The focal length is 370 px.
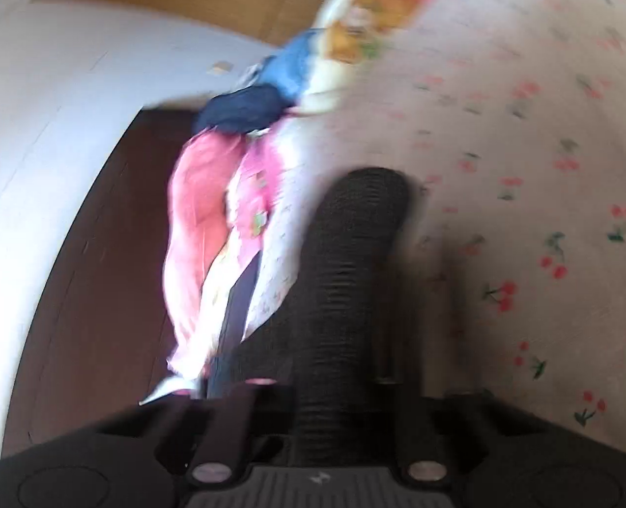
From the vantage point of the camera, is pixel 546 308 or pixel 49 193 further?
pixel 49 193

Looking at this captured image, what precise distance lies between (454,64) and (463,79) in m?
0.027

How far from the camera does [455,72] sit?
19.5 centimetres

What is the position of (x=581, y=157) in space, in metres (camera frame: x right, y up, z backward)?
(0.095, 0.037, -0.102)

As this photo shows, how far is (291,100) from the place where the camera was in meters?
0.820

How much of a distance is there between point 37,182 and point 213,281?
861mm

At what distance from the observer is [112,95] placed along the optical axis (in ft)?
4.344

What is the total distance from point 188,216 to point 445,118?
0.682m

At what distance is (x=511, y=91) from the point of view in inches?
5.59

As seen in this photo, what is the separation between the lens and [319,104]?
55.0 cm

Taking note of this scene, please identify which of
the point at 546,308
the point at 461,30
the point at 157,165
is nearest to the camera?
the point at 546,308

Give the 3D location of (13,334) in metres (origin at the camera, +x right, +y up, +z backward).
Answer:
(-0.877, -0.212, -0.775)

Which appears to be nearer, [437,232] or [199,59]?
[437,232]

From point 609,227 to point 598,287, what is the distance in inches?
0.77

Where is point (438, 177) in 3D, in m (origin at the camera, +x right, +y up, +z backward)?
(0.067, 0.042, -0.184)

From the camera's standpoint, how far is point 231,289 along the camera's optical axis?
727 mm

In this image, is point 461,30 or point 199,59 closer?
point 461,30

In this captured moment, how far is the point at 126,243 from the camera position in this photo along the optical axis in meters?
0.980

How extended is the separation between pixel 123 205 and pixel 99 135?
435 mm

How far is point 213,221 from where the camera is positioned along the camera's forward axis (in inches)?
32.56

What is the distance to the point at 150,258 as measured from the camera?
98.0 centimetres

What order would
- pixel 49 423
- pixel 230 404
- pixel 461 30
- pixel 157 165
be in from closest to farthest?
pixel 230 404 < pixel 461 30 < pixel 49 423 < pixel 157 165

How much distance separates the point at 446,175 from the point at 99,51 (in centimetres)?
196.1
